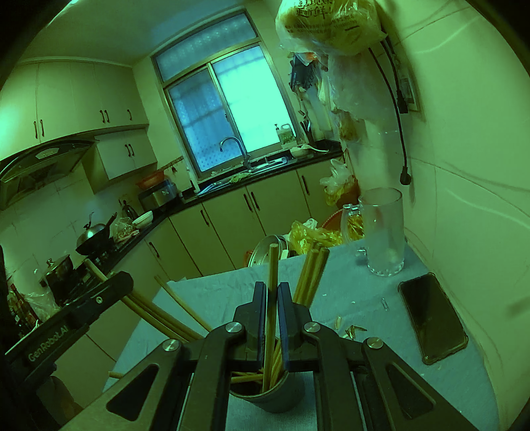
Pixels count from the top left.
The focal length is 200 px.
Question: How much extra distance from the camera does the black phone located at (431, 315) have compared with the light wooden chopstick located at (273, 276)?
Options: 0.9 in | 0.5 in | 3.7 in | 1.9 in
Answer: 3.7 in

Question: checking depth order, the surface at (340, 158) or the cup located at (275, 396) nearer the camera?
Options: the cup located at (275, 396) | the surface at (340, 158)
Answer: the cup located at (275, 396)

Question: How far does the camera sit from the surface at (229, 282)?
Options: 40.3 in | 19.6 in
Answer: 19.6 in

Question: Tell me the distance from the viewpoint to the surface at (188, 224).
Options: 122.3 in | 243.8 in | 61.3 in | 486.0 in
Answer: 61.3 in

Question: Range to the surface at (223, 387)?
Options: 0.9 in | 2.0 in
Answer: 2.0 in

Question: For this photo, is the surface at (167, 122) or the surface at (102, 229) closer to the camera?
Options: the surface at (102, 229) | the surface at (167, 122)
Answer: the surface at (102, 229)

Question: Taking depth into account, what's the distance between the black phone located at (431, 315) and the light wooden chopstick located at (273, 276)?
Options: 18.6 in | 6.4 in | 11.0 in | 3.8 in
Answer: 11.0 in

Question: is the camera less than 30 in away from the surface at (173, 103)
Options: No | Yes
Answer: No

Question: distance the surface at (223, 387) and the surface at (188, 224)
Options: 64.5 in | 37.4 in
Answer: 64.5 in

